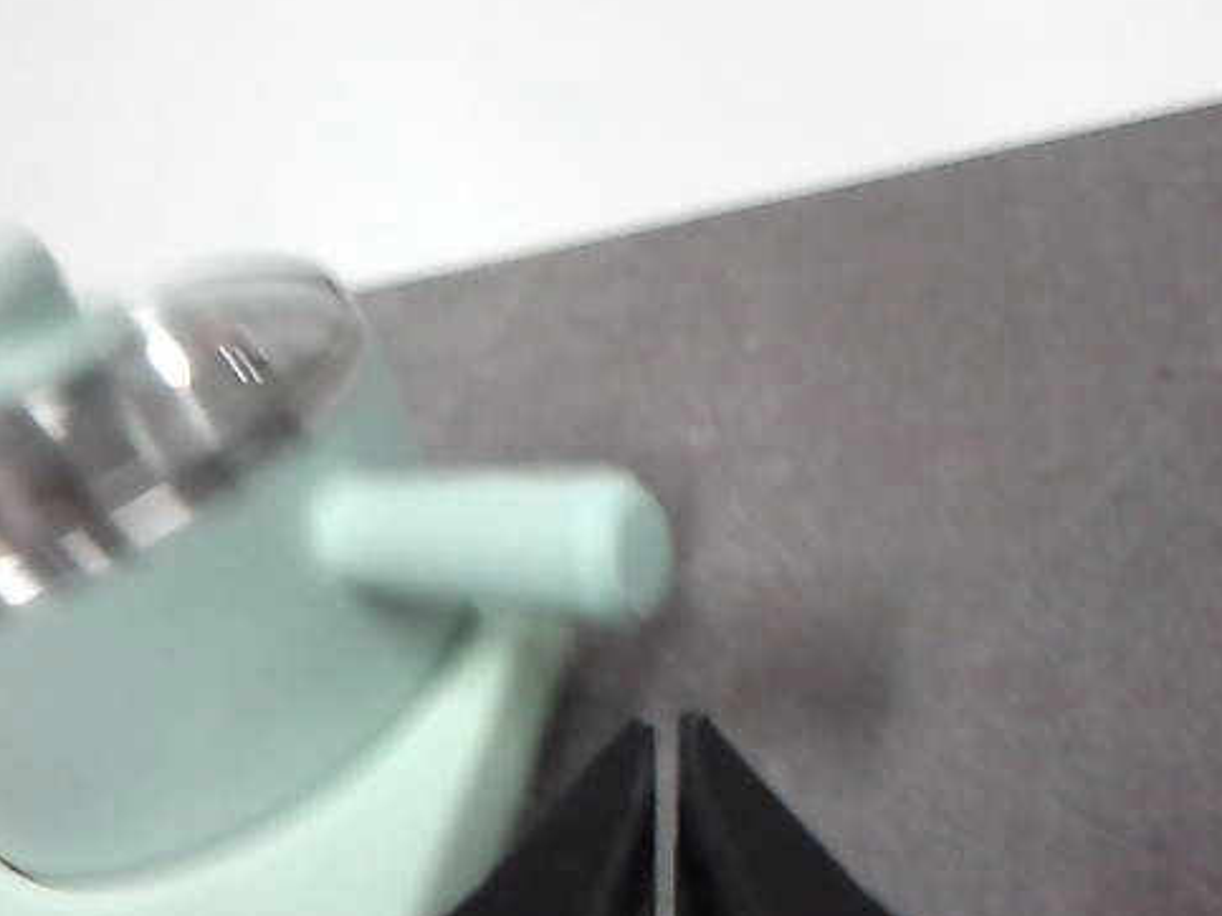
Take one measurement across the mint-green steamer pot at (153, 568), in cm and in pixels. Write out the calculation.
Real span ≈ 12.9 cm
Edge pixels: (97, 313), (337, 764)
Span in pixels = √((337 − 97)² + (764 − 313)²) = 511 px
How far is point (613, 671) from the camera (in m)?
0.381
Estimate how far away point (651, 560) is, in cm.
24.7
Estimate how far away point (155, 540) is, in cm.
24.8
